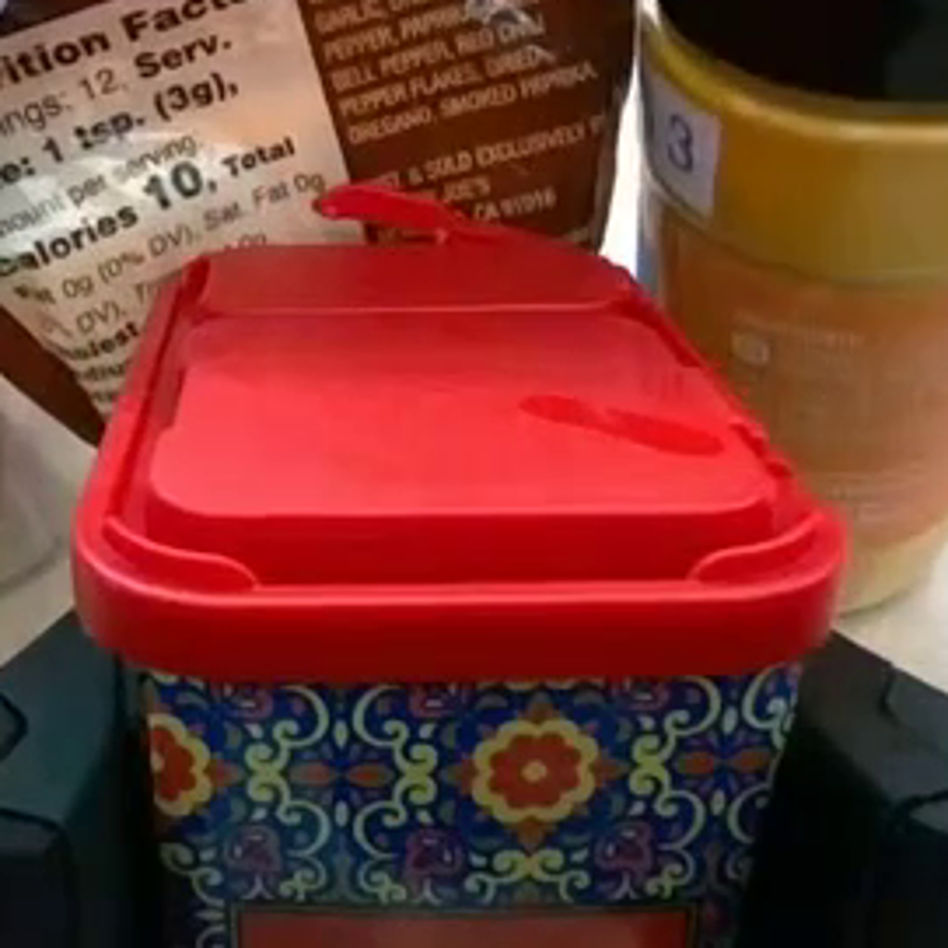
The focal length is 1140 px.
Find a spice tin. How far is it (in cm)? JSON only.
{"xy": [456, 550], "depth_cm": 6.3}
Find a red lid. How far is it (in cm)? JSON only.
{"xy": [442, 480], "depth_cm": 6.6}
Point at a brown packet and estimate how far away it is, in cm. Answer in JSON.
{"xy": [316, 8], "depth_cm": 9.6}
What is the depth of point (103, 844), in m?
0.065
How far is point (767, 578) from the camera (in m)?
0.062
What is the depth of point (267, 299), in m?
0.090
